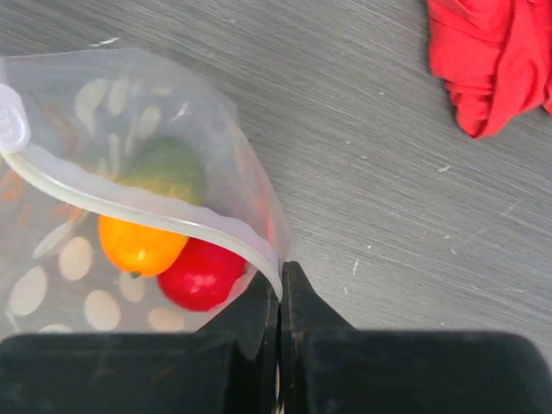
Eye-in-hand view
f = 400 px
Is the camera more than 77 mm away from point (8, 384)?
[1] Yes
[2] No
2

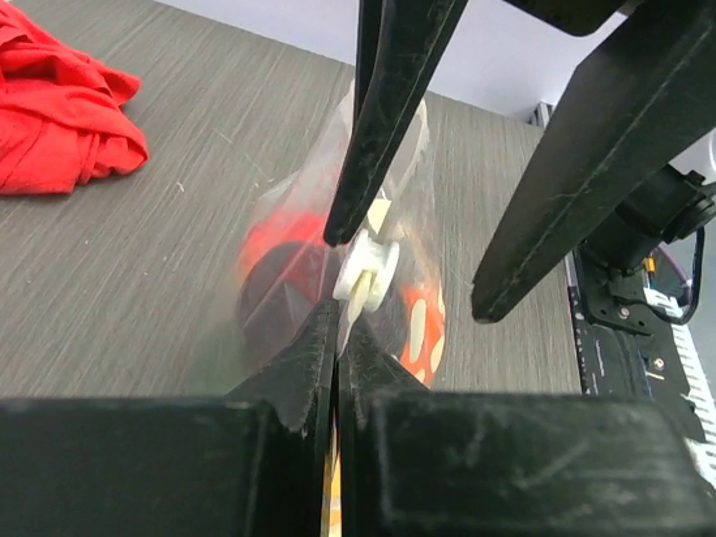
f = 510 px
Is the camera more than 900 mm away from point (88, 290)?
[1] No
[2] Yes
1

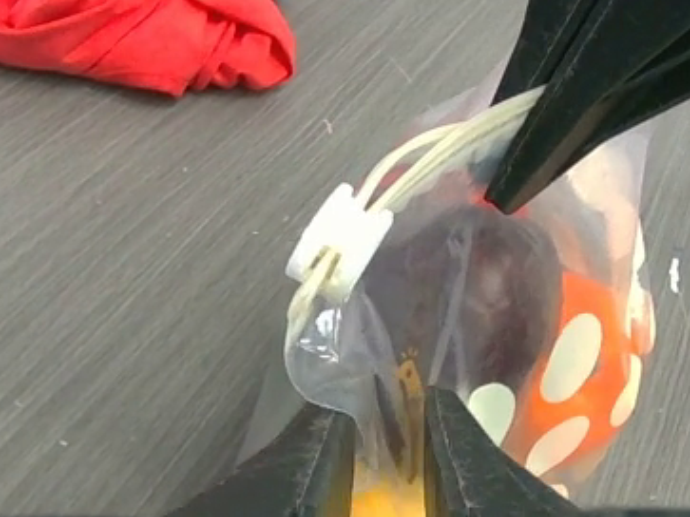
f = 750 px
Is the camera more than 400 mm away from point (306, 130)?
[1] Yes
[2] No
1

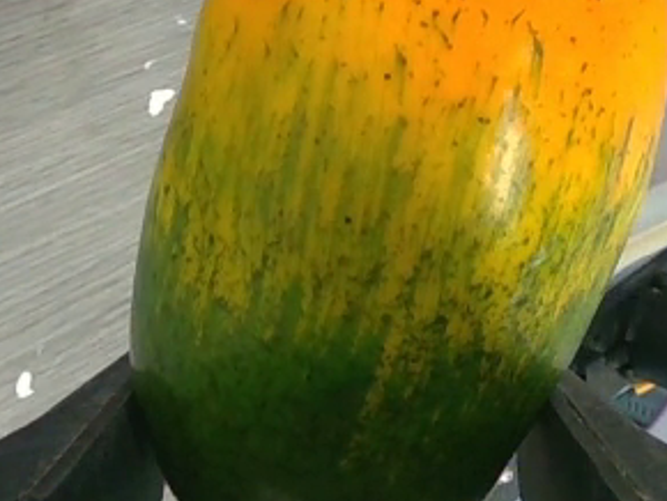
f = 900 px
Is the camera more than 64 mm away from point (631, 136)?
[1] Yes
[2] No
1

